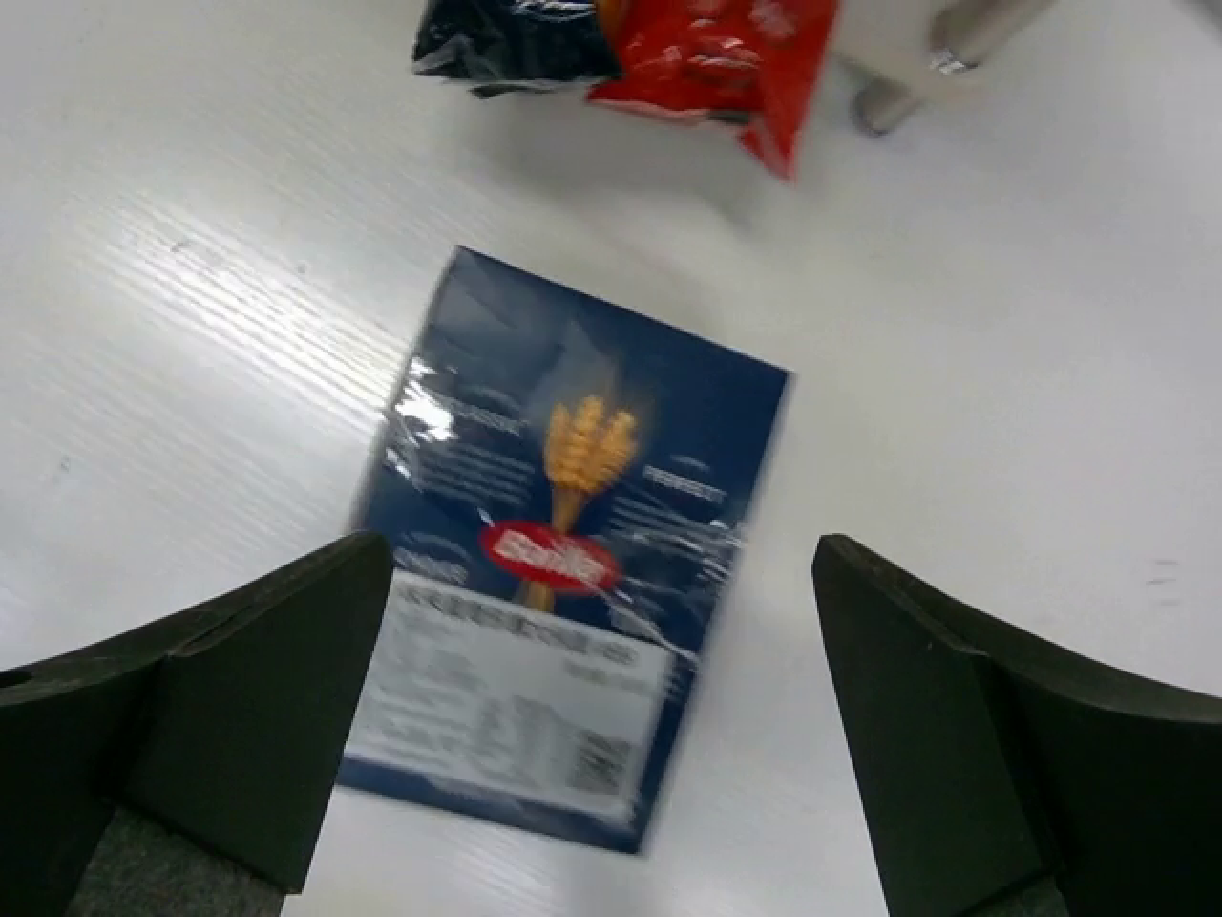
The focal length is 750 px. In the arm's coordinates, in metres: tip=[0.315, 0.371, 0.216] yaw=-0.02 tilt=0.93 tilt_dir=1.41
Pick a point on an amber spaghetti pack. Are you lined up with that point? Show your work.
Amber spaghetti pack: pixel (575, 447)
Where the gripper would land, going straight down: (548, 520)
Offset right in the picture ≈ 0.009 m
Offset up in the picture ≈ 0.027 m
Picture right, in the arm's axes = (cos(yaw), sin(yaw)) = (cos(-0.02), sin(-0.02)) = (1.000, -0.020)
Picture up, in the arm's axes = (-sin(yaw), cos(yaw)) = (0.020, 1.000)
Move = offset right · picture right + offset up · picture up = 0.009 · (1.000, -0.020) + 0.027 · (0.020, 1.000) = (0.010, 0.027) m
Target = tip + move = (0.315, 0.371) + (0.010, 0.027) = (0.325, 0.398) m
Length of the move = √(0.010² + 0.027²) = 0.029 m
Lined up (within 0.02 m)? 0.029 ≥ 0.02, so no
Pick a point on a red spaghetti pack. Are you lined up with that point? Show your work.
Red spaghetti pack: pixel (732, 62)
Where the gripper would land, going straight down: (548, 520)
Offset right in the picture ≈ 0.063 m
Offset up in the picture ≈ 0.166 m
Picture right, in the arm's axes = (cos(yaw), sin(yaw)) = (cos(-0.02), sin(-0.02)) = (1.000, -0.020)
Picture up, in the arm's axes = (-sin(yaw), cos(yaw)) = (0.020, 1.000)
Move = offset right · picture right + offset up · picture up = 0.063 · (1.000, -0.020) + 0.166 · (0.020, 1.000) = (0.066, 0.165) m
Target = tip + move = (0.315, 0.371) + (0.066, 0.165) = (0.381, 0.536) m
Length of the move = √(0.066² + 0.165²) = 0.178 m
Lined up (within 0.02 m)? 0.178 ≥ 0.02, so no
